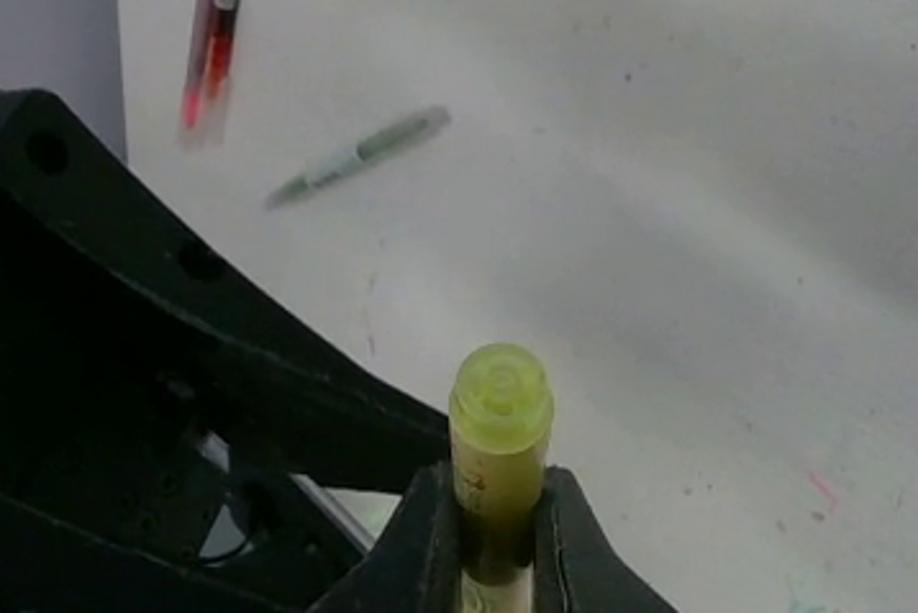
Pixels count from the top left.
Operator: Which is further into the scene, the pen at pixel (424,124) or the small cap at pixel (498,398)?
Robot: the pen
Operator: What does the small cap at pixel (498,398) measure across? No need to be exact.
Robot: 1 centimetre
